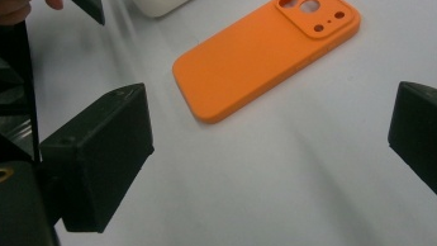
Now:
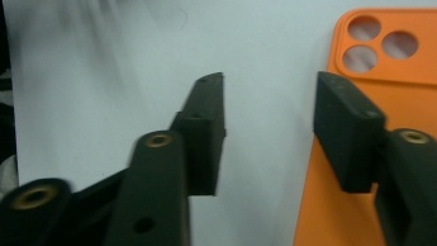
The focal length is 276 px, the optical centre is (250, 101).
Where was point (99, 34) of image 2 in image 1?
[119, 56]
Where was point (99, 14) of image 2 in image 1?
[119, 40]
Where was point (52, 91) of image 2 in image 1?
[74, 104]
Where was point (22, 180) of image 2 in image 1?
hidden
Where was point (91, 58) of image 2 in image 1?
[112, 76]
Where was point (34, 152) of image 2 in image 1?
hidden
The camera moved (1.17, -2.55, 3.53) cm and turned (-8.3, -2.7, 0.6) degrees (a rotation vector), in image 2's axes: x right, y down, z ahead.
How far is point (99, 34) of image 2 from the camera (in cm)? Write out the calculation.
Match in image 1: (119, 56)
Lens distortion: small
Corrected for the turn = (119, 56) rotated by (8.3, 2.7, -0.6) degrees = (130, 16)
Disparity in x = 130 - 99 = 31 px
Pixels from centre = 130 - 250 = -120 px
Depth = (focal length * move right - pixels from centre * move ahead) / disparity = (276 * 1.17 - (-120) * 3.53) / 31 = (322.92 - (-423.6)) / 31 = 746.52 / 31 = 24.1 cm
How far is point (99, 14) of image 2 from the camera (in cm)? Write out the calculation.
Match in image 1: (119, 40)
Lens distortion: small
Corrected for the turn = (119, 40) rotated by (8.3, 2.7, -0.6) degrees = (129, 0)
Disparity in x = 129 - 99 = 30 px
Pixels from centre = 129 - 250 = -121 px
Depth = (focal length * move right - pixels from centre * move ahead) / disparity = (276 * 1.17 - (-121) * 3.53) / 30 = (322.92 - (-427.13)) / 30 = 750.05 / 30 = 25.0 cm
